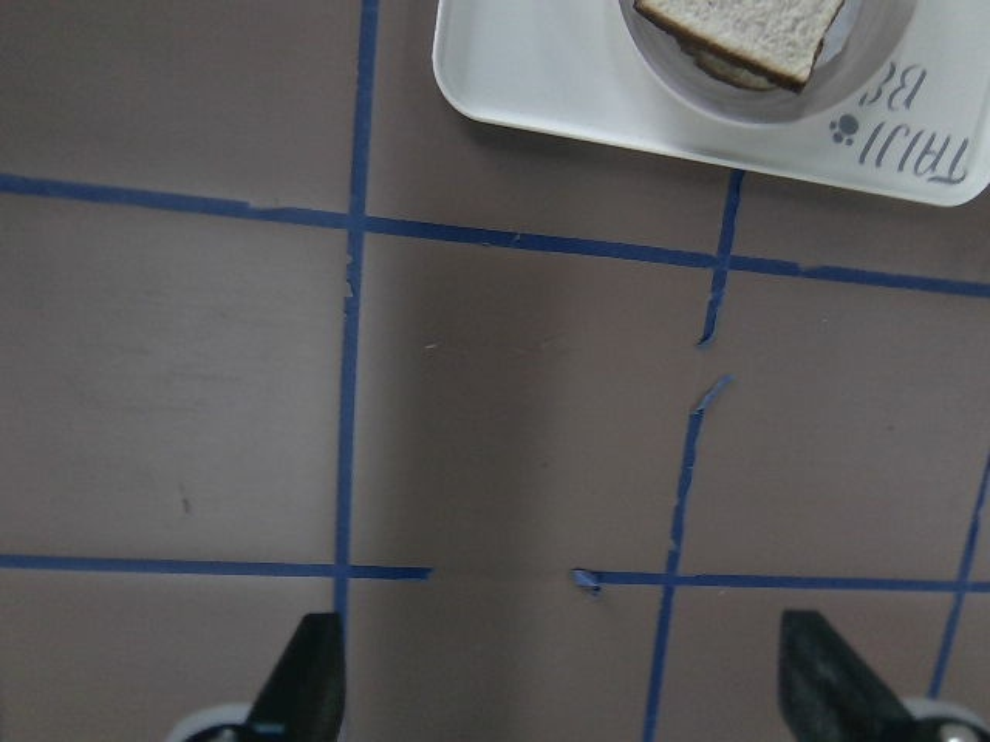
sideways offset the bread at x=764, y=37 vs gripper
13.2 cm to the right

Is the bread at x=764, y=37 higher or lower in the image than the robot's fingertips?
higher

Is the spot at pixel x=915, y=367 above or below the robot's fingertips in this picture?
above

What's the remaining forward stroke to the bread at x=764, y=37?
25.1 cm

